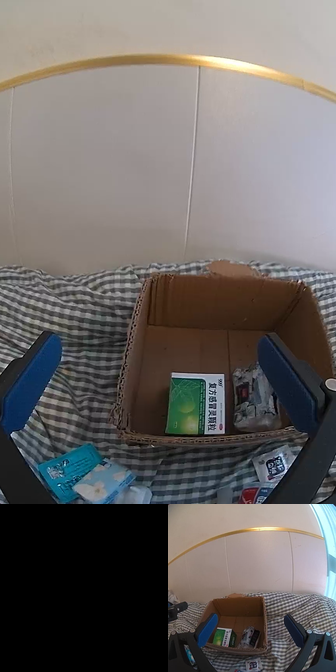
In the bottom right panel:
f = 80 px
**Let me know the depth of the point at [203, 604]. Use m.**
Around 0.483 m

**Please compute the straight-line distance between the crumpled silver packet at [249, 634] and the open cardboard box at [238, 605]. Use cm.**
Around 15.2 cm

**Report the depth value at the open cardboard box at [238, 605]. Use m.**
Around 0.386 m

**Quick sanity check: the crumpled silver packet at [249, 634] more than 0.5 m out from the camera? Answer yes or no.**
No

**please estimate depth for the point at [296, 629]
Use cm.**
Around 6.9 cm

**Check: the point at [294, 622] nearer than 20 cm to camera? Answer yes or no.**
Yes

